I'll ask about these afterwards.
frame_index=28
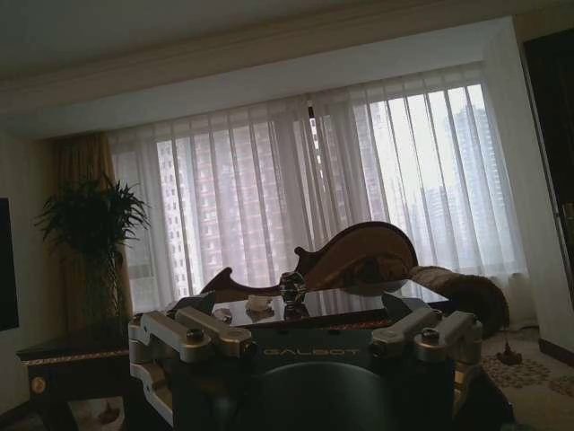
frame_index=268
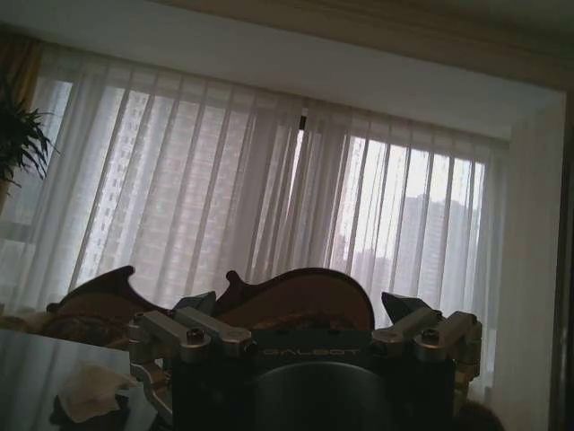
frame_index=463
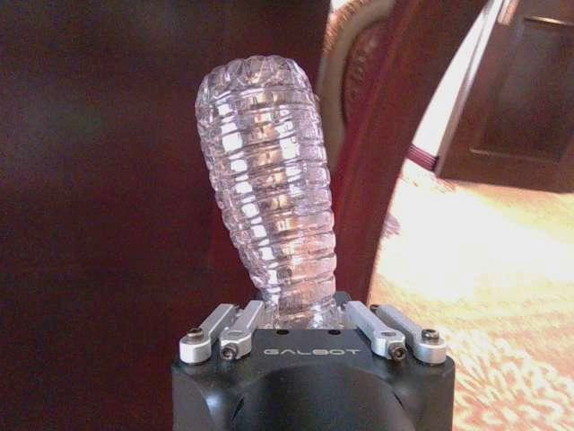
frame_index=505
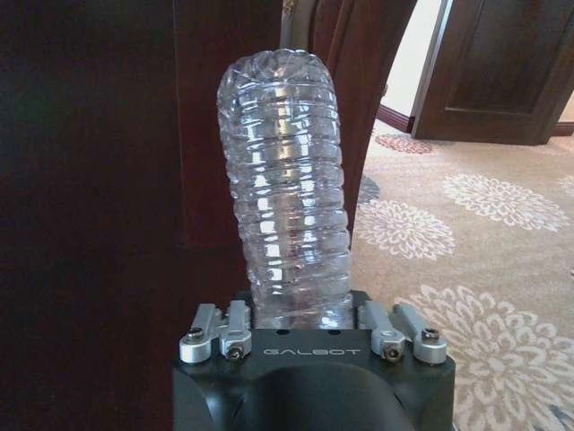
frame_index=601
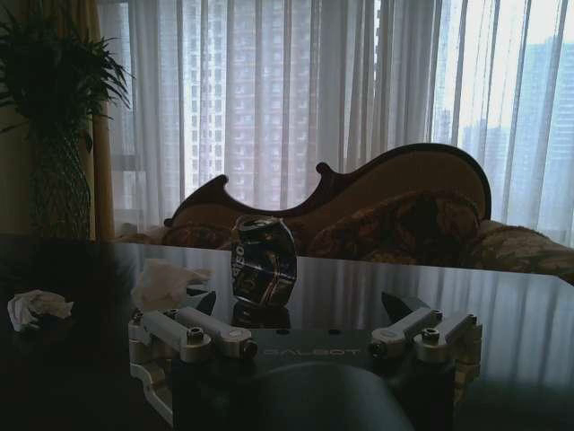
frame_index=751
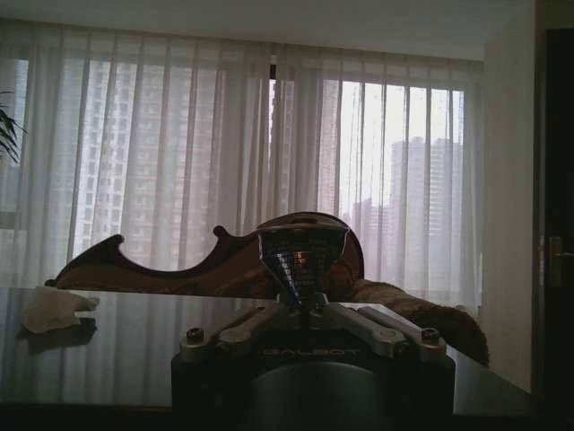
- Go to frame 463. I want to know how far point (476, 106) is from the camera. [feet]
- 5.7 ft
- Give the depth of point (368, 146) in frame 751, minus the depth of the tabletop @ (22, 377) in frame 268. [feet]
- 7.1 ft
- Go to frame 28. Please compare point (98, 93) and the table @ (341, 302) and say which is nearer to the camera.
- the table @ (341, 302)
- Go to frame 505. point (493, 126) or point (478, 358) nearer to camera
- point (478, 358)
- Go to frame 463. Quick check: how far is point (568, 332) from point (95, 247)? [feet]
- 3.8 ft
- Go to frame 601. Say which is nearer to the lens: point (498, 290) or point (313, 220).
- point (498, 290)
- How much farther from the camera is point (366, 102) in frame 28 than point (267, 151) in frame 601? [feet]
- 2.4 ft
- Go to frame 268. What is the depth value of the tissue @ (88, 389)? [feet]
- 1.3 ft
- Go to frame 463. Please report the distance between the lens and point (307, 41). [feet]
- 2.1 ft
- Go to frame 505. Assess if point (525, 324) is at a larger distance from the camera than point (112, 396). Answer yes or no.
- yes
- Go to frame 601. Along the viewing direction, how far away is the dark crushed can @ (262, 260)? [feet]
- 1.2 ft
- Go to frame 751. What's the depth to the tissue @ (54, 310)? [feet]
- 1.4 ft
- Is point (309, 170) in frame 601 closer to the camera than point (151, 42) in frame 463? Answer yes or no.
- no
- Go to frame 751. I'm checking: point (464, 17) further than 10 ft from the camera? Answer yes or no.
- no
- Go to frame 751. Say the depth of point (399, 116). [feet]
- 8.6 ft
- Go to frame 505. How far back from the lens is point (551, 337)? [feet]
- 2.4 ft
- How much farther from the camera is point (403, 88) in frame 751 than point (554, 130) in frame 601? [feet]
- 2.0 ft
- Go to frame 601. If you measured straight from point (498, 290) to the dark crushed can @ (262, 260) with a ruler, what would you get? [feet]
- 1.1 ft
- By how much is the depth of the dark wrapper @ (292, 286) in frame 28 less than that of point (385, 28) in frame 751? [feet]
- 3.5 ft
